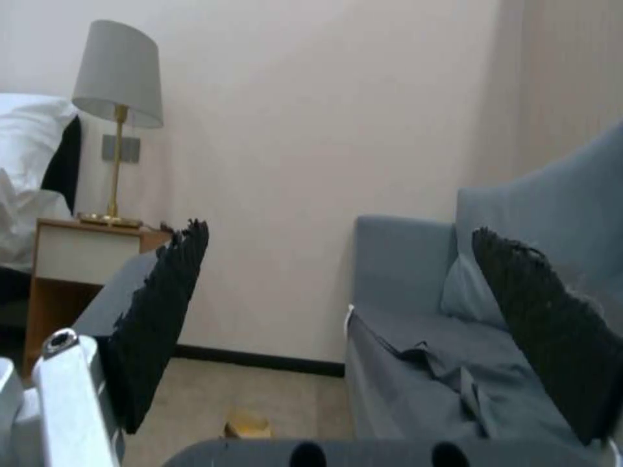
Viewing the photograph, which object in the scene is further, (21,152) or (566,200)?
(21,152)

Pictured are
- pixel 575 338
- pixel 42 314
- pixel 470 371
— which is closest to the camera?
pixel 575 338

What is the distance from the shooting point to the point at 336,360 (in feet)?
4.934

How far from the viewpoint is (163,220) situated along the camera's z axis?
1511 mm

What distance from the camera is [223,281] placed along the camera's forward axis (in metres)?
1.504

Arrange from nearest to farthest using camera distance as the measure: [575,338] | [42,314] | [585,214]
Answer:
1. [575,338]
2. [585,214]
3. [42,314]

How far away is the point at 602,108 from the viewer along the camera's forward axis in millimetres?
1111

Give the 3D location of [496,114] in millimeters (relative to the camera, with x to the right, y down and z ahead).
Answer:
(895, -436, 1546)

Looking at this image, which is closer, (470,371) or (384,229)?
(470,371)

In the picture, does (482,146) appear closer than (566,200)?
No

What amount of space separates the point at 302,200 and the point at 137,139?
2.721 ft

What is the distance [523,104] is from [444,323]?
101.6 cm

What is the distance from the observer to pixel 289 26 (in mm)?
1543

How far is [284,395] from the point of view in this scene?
126.1 cm

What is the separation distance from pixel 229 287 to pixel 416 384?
1.149 meters

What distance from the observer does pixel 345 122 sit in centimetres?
153.9

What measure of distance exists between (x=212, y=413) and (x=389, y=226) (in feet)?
2.906

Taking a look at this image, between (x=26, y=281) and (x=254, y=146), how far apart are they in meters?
0.998

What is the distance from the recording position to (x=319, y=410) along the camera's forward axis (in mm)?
1188

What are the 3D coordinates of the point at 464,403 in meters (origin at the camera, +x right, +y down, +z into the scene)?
(0.206, 0.175, 0.430)

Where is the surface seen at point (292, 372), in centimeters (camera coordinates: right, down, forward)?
(-9.7, 48.7, 146.9)

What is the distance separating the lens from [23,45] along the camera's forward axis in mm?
1523

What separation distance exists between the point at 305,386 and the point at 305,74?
3.581 ft
